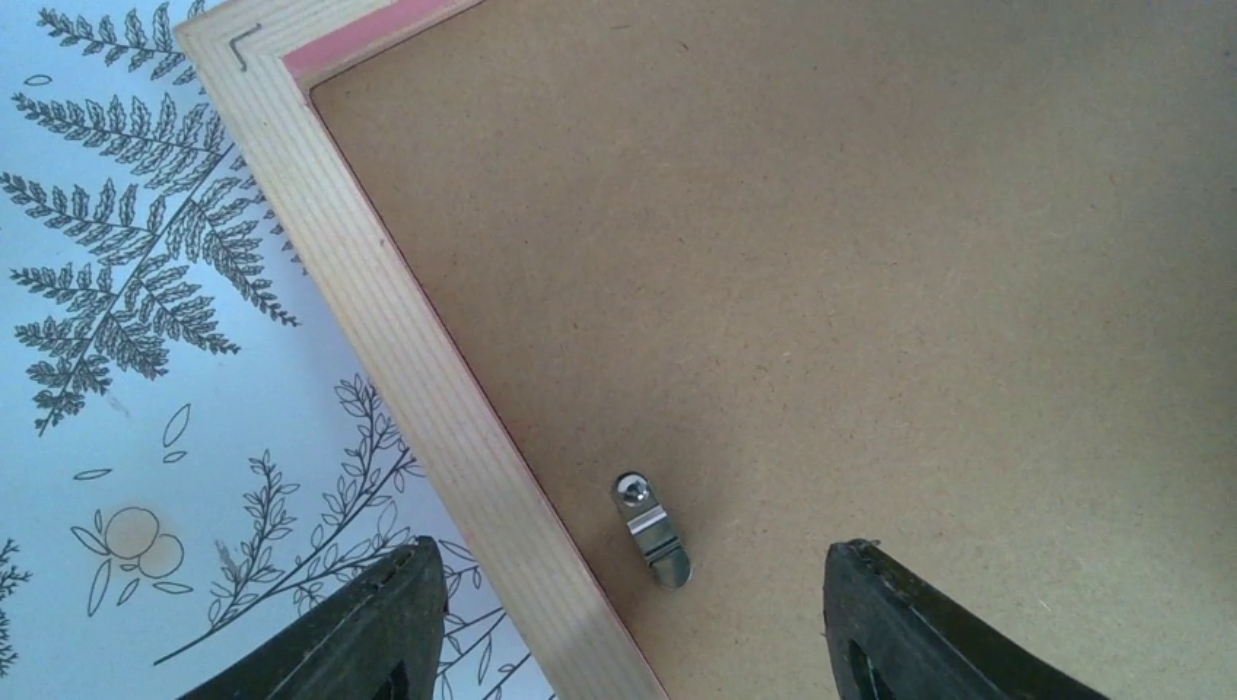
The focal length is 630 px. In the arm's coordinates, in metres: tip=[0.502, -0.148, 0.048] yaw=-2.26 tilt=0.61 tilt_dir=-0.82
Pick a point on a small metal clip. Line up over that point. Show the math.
Small metal clip: pixel (651, 528)
Going straight down, the gripper lands at: (619, 546)
Error right in the image ~ 0.005 m
Error up in the image ~ 0.004 m
Image right, in the arm's axes = (cos(yaw), sin(yaw)) = (cos(-2.26), sin(-2.26)) = (-0.636, -0.772)
Image up, in the arm's axes = (-sin(yaw), cos(yaw)) = (0.772, -0.636)
Move = error right * image right + error up * image up = 0.005 * (-0.636, -0.772) + 0.004 * (0.772, -0.636) = (0.000, -0.006) m
Target = tip + move = (0.502, -0.148) + (0.000, -0.006) = (0.502, -0.154) m
Length of the move = sqrt(0.000**2 + (-0.006)**2) = 0.006 m
Already lined up (within 0.02 m)? 0.006 < 0.02, so yes
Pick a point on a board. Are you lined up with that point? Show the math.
Board: pixel (813, 241)
Going straight down, the gripper lands at: (619, 546)
Error right in the image ~ 0.042 m
Error up in the image ~ 0.063 m
Image right, in the arm's axes = (cos(yaw), sin(yaw)) = (cos(-2.26), sin(-2.26)) = (-0.636, -0.772)
Image up, in the arm's axes = (-sin(yaw), cos(yaw)) = (0.772, -0.636)
Move = error right * image right + error up * image up = 0.042 * (-0.636, -0.772) + 0.063 * (0.772, -0.636) = (0.022, -0.072) m
Target = tip + move = (0.502, -0.148) + (0.022, -0.072) = (0.524, -0.220) m
Length of the move = sqrt(0.022**2 + (-0.072)**2) = 0.075 m
Lined up (within 0.02 m)? 0.075 >= 0.02, so no
